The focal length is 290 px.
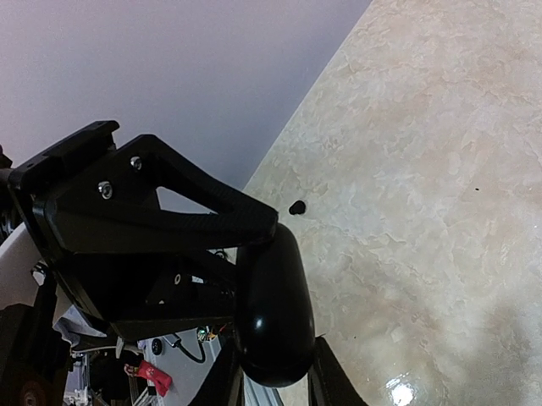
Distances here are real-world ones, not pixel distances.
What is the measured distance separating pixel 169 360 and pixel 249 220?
2.386 ft

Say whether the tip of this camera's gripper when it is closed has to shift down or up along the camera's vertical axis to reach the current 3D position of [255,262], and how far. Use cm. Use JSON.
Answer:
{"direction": "up", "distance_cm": 3.3}

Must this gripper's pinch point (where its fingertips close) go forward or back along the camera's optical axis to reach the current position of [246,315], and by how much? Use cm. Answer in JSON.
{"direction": "back", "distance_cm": 1.7}

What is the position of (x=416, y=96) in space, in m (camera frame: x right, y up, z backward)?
(0.180, 0.131, -0.314)

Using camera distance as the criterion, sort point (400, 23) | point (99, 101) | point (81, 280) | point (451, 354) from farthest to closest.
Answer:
point (99, 101), point (400, 23), point (451, 354), point (81, 280)

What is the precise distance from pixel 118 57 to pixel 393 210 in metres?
0.468

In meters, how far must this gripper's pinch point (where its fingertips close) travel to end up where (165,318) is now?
0.055

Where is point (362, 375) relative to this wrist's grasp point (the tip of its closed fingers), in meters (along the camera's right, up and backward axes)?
(0.098, -0.139, -0.175)

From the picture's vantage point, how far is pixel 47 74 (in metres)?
0.351

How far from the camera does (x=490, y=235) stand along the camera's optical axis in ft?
0.693

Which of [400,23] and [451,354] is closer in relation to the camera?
[451,354]

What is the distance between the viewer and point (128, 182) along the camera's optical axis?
0.107 meters

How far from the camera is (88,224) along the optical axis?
0.082 metres

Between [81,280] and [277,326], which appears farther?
[81,280]

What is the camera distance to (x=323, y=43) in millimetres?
492

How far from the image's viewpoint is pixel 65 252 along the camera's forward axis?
92mm

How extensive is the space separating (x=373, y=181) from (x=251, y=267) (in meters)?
0.285

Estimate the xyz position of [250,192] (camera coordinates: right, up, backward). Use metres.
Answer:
(-0.042, 0.018, -0.555)

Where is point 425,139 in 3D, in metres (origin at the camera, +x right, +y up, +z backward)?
(0.174, 0.071, -0.293)

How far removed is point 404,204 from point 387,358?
168mm

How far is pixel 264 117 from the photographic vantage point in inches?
21.53

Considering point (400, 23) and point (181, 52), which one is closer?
point (400, 23)

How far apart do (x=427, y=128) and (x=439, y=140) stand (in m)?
0.024

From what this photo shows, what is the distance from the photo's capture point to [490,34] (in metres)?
0.238

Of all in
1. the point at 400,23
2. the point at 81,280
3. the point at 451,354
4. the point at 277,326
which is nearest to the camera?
the point at 277,326

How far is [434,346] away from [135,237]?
0.271m

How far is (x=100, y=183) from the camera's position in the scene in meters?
0.092
